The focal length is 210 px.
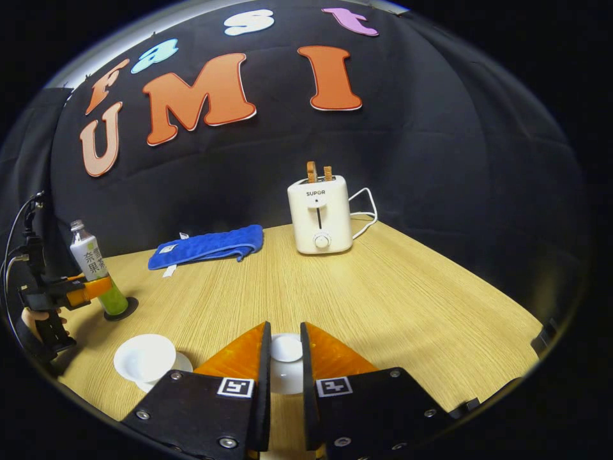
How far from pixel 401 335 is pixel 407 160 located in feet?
1.972

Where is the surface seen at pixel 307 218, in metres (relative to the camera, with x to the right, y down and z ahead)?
(0.002, -0.025, 0.409)

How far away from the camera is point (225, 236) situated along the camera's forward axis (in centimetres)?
56.2

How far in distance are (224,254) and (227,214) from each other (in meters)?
0.199

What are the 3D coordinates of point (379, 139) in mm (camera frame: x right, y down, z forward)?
(246, -330, 576)

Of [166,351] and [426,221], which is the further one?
[426,221]

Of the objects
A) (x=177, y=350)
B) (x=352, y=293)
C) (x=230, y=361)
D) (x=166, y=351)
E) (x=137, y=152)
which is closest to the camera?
(x=230, y=361)

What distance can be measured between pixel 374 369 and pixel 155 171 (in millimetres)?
732

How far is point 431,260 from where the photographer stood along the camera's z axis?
0.322m

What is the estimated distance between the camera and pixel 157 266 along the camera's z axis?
45.0 centimetres

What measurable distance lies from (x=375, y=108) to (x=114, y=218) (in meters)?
1.030

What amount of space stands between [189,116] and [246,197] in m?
0.354

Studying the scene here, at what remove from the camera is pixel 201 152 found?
51.2 centimetres

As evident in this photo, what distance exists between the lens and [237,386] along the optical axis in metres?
0.057

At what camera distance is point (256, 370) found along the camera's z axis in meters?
0.078

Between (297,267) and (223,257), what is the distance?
214mm

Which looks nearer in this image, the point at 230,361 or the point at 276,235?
the point at 230,361

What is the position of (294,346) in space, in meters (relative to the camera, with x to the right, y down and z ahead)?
(-0.006, 0.088, 0.115)

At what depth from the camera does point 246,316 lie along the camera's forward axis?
0.257 meters

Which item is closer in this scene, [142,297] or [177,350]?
[177,350]

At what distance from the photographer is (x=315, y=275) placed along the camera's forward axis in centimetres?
35.6

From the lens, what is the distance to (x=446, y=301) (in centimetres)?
21.3

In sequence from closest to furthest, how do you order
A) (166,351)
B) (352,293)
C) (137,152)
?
(166,351), (352,293), (137,152)
